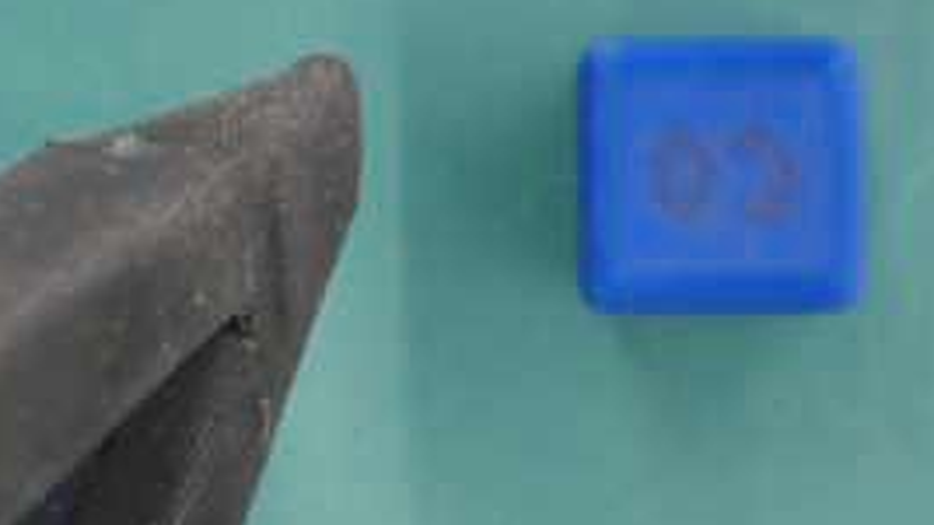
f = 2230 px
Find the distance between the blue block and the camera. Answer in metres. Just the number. 0.309
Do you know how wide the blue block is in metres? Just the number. 0.040
